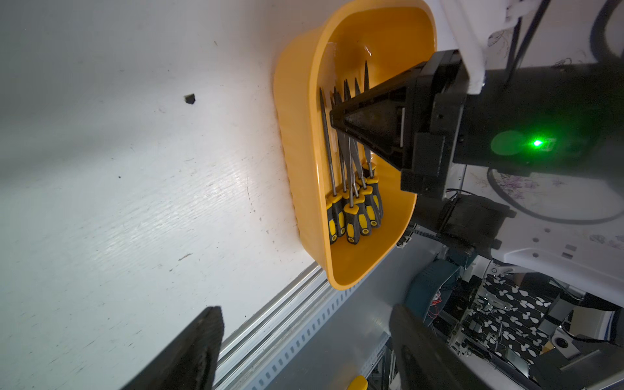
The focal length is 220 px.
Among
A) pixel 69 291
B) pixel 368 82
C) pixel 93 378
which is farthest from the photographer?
pixel 368 82

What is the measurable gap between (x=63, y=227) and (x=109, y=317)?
7.3cm

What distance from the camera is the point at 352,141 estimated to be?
0.824ft

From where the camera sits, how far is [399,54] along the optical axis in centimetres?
22.3

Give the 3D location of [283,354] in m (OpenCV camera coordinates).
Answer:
(-0.036, 0.222, 0.319)

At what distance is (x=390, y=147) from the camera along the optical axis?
17.5 cm

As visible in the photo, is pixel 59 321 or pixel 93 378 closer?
pixel 59 321

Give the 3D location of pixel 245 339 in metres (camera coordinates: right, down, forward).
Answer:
(-0.075, 0.165, 0.261)

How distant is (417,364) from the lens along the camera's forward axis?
76 mm

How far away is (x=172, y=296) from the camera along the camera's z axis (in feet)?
0.606

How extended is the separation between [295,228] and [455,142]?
0.178 metres

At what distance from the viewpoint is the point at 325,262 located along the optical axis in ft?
0.669

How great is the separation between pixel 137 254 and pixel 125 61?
4.66 inches

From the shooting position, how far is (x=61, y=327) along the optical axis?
0.143 m

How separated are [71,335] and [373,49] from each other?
1.114ft

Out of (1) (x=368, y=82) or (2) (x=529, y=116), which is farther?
(1) (x=368, y=82)

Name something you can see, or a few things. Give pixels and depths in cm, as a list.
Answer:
- tray (297, 162): 18.6 cm

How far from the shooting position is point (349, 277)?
24.3 cm
